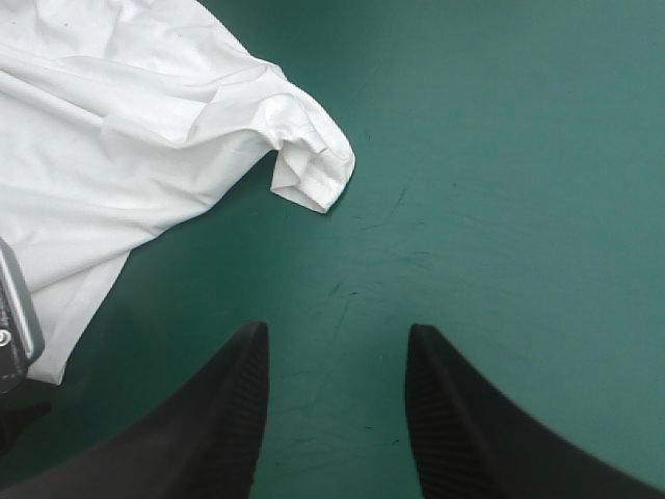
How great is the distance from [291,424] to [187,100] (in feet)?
0.83

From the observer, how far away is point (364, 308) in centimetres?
35.9

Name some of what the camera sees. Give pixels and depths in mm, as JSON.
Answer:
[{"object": "sleeve", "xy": [312, 172], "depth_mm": 380}]

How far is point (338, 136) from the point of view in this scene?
15.22 inches

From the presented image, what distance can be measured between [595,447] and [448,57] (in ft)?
0.94

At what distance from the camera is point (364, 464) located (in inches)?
13.27

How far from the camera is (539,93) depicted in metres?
0.38

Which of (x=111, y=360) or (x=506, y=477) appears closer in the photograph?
(x=506, y=477)

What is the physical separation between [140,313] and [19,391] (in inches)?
4.09

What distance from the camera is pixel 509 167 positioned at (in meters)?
0.37

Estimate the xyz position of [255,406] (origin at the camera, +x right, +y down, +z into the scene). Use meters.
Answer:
(-0.016, 0.037, 0.105)

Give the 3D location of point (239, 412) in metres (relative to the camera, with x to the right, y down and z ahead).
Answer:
(-0.016, 0.033, 0.092)

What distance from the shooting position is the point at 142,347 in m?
0.37

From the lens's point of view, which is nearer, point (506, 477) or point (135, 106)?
point (506, 477)

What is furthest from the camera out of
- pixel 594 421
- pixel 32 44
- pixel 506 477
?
pixel 32 44

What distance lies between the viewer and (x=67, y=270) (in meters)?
0.38

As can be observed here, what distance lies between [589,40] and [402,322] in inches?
9.90

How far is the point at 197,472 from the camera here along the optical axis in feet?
0.21
